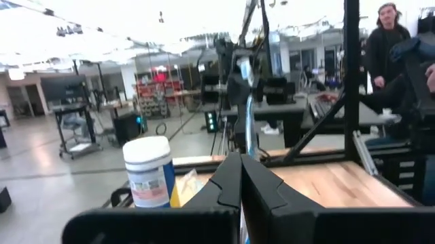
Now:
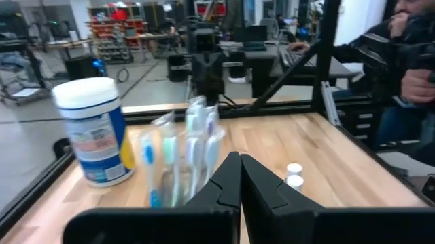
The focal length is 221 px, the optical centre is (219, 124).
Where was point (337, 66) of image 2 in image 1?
[368, 115]
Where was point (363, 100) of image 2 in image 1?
[401, 148]
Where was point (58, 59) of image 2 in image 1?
[108, 118]
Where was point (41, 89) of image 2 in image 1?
[92, 144]
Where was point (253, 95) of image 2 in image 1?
[285, 145]
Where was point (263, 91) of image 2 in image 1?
[295, 141]
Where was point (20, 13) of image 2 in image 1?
[84, 82]
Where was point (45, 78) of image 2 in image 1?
[96, 133]
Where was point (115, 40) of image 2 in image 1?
[155, 98]
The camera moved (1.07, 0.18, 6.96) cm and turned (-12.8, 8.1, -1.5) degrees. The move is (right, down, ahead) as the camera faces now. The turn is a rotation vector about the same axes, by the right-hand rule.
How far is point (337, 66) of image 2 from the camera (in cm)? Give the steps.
Same point in image 1: (368, 115)
Lens distortion: small
Without the rotation = (368, 115) rotated by (12.8, -8.1, 1.5) degrees = (331, 70)
Shift in x = 331 − 337 = -6 px, too small to triangulate
Depth ≈ 100.3 cm
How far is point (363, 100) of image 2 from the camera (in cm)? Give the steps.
Same point in image 1: (401, 148)
Lens distortion: small
Without the rotation = (401, 148) rotated by (12.8, -8.1, 1.5) degrees = (354, 102)
Shift in x = 354 − 363 = -9 px, too small to triangulate
Depth ≈ 75.9 cm
